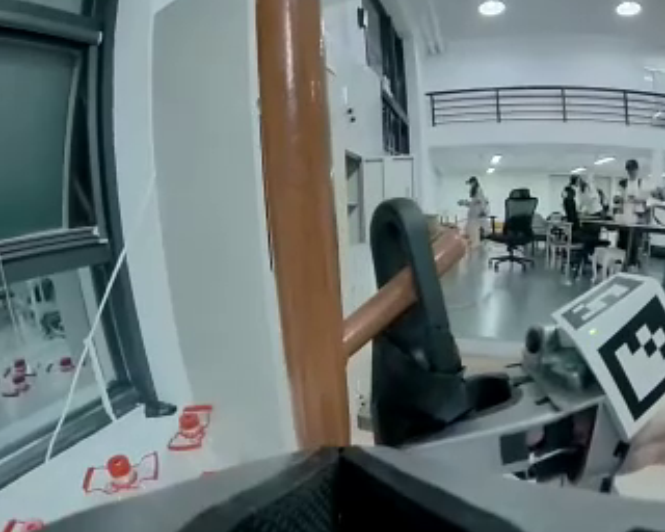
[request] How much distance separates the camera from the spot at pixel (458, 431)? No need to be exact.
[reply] 16 centimetres
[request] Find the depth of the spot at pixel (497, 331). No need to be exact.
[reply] 200 centimetres
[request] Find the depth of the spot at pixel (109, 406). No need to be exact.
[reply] 76 centimetres
